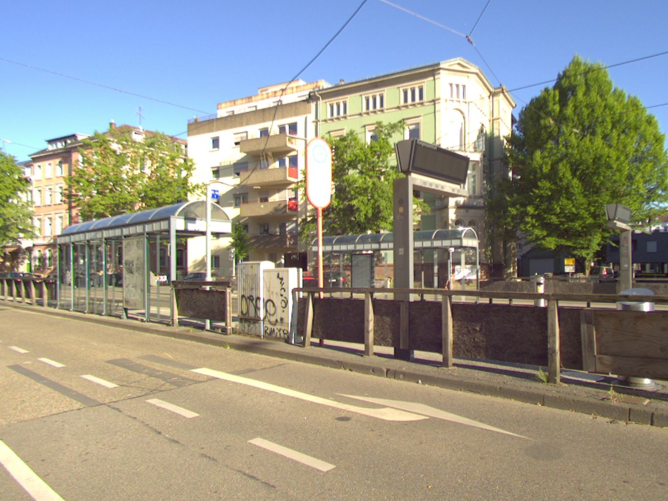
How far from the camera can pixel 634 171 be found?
28428 millimetres

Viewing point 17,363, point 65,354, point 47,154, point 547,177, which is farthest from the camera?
point 47,154

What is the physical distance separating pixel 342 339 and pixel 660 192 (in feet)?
109

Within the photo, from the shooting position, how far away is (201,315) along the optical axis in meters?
10.8

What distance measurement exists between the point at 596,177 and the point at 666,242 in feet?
143

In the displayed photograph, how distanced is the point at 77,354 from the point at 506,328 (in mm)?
7359

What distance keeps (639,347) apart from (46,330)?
13042 mm

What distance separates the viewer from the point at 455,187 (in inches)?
311

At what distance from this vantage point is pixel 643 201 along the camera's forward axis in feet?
99.5

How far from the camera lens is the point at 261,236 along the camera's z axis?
145 feet

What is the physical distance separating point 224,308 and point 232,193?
37024 mm

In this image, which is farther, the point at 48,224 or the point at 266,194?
the point at 48,224

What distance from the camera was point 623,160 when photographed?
2755 cm

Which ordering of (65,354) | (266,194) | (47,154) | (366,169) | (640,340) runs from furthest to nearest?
(47,154) → (266,194) → (366,169) → (65,354) → (640,340)

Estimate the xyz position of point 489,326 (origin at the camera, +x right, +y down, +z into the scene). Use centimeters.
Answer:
(196, 93, 593)

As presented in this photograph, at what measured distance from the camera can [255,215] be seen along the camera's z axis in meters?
42.5

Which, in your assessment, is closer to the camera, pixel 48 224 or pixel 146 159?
pixel 146 159

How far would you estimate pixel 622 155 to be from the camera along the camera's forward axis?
27.4m

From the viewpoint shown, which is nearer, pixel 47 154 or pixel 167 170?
pixel 167 170

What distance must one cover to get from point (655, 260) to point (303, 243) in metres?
49.1

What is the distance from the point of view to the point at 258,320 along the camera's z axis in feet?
30.6

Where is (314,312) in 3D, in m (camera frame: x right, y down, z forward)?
(-0.31, 1.04, 8.33)

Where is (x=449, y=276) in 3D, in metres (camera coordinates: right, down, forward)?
(4.86, 1.06, 19.95)
